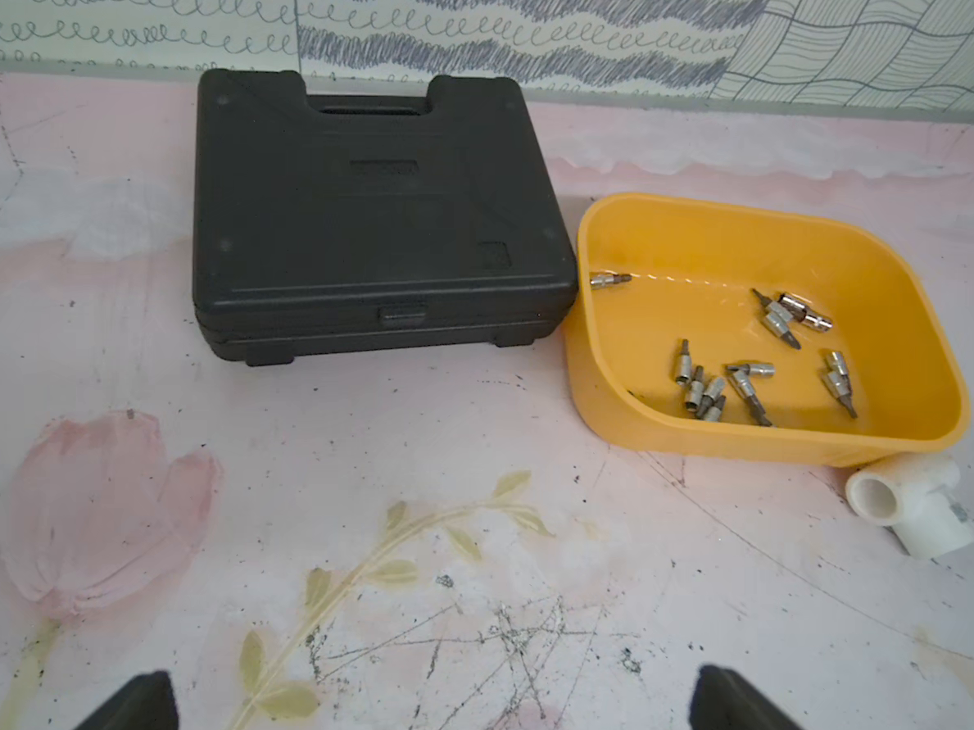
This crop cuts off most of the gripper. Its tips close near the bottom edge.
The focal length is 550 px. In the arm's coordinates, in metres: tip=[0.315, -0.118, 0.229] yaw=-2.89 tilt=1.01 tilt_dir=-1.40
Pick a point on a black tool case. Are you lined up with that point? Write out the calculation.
Black tool case: at (380, 232)
Going straight down, the gripper lands at: (382, 729)
Error right in the image: about -0.014 m
Error up in the image: about 0.238 m
Image right, in the arm's axes = (cos(yaw), sin(yaw)) = (cos(-2.89), sin(-2.89)) = (-0.969, -0.249)
Image up, in the arm's axes = (-sin(yaw), cos(yaw)) = (0.249, -0.969)
Move = error right * image right + error up * image up = -0.014 * (-0.969, -0.249) + 0.238 * (0.249, -0.969) = (0.073, -0.227) m
New position = tip + move = (0.315, -0.118) + (0.073, -0.227) = (0.388, -0.345) m
Distance to move = sqrt(0.073^2 + (-0.227)^2) = 0.238 m
Lined up (within 0.02 m)? 0.238 >= 0.02, so no
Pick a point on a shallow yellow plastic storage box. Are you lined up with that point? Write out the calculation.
Shallow yellow plastic storage box: at (697, 249)
Going straight down, the gripper lands at: (382, 729)
Error right in the image: about 0.218 m
Error up in the image: about 0.285 m
Image right, in the arm's axes = (cos(yaw), sin(yaw)) = (cos(-2.89), sin(-2.89)) = (-0.969, -0.249)
Image up, in the arm's axes = (-sin(yaw), cos(yaw)) = (0.249, -0.969)
Move = error right * image right + error up * image up = 0.218 * (-0.969, -0.249) + 0.285 * (0.249, -0.969) = (-0.140, -0.330) m
New position = tip + move = (0.315, -0.118) + (-0.140, -0.330) = (0.175, -0.448) m
Distance to move = sqrt((-0.140)^2 + (-0.330)^2) = 0.358 m
Lined up (within 0.02 m)? 0.358 >= 0.02, so no
